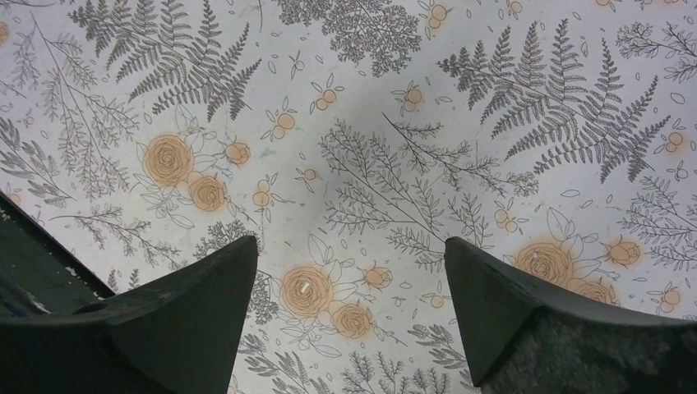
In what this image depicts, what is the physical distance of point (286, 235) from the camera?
27.0 cm

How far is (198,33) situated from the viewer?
26.7 centimetres

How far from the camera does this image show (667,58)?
23.7cm

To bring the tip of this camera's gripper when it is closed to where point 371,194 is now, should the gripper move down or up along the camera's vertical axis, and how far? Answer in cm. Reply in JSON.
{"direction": "up", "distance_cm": 2.3}

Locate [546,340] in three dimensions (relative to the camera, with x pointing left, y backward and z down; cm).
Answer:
(-3.9, -7.1, 2.8)

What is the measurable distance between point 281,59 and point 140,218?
166mm

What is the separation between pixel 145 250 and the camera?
11.10 inches

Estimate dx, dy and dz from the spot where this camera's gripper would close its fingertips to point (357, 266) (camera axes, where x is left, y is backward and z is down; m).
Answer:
(-0.005, -0.117, 0.031)

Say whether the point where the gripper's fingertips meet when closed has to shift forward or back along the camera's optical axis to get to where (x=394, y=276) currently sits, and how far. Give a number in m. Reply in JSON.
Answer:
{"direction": "forward", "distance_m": 0.115}

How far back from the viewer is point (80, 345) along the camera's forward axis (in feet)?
0.177

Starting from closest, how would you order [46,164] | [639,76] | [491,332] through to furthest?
[491,332] → [639,76] → [46,164]

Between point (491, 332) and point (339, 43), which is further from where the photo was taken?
point (339, 43)

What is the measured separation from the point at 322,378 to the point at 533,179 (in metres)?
0.216

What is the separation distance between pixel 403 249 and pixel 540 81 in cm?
15.2

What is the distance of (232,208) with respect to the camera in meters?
0.273

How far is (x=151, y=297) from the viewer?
0.269 ft

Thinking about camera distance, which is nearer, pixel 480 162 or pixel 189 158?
pixel 480 162

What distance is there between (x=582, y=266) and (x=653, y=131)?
0.340 ft

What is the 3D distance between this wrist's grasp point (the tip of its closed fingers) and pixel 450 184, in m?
0.132

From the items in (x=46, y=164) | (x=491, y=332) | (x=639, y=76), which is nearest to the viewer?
(x=491, y=332)

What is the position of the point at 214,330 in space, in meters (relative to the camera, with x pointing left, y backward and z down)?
(0.040, -0.104, 0.038)

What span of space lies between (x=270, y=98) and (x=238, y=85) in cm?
2.7

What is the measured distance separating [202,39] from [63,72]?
0.118m

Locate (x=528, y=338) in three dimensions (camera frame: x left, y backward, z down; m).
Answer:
(-0.039, -0.079, 0.031)

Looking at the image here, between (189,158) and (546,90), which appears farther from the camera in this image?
(189,158)

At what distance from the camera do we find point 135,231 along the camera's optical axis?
0.282 metres

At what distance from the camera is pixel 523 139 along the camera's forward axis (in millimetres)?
249
